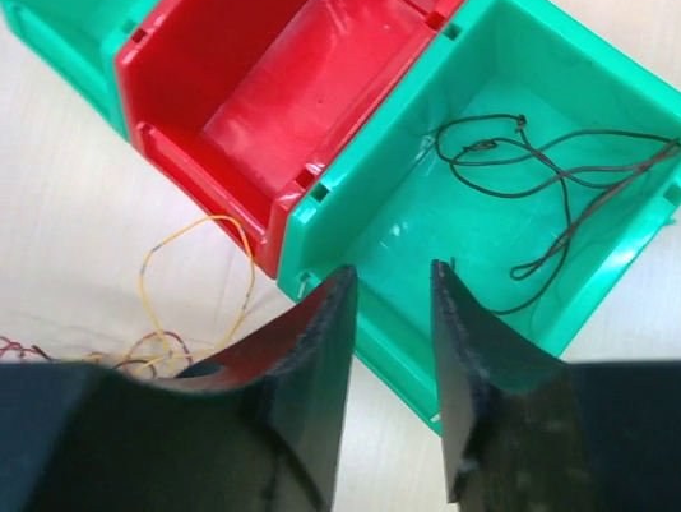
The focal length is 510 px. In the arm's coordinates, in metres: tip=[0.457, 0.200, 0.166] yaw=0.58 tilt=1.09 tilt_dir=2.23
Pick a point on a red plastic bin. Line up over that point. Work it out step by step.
Red plastic bin: pixel (296, 21)
Where the gripper would land: (439, 294)
Offset right in the image ≈ -0.084 m
Offset up in the image ≈ 0.167 m
Image right, in the arm's axes = (cos(yaw), sin(yaw)) = (cos(0.58), sin(0.58)) = (0.836, 0.548)
Image up, in the arm's axes = (-sin(yaw), cos(yaw)) = (-0.548, 0.836)
Move = offset right × image right + offset up × image up = -0.084 × (0.836, 0.548) + 0.167 × (-0.548, 0.836) = (-0.162, 0.094) m
Target = tip + move = (0.457, 0.200) + (-0.162, 0.094) = (0.295, 0.294) m
Length of the move = √((-0.162)² + 0.094²) = 0.187 m
Lined up before the move (within 0.02 m)? 0.187 ≥ 0.02, so no
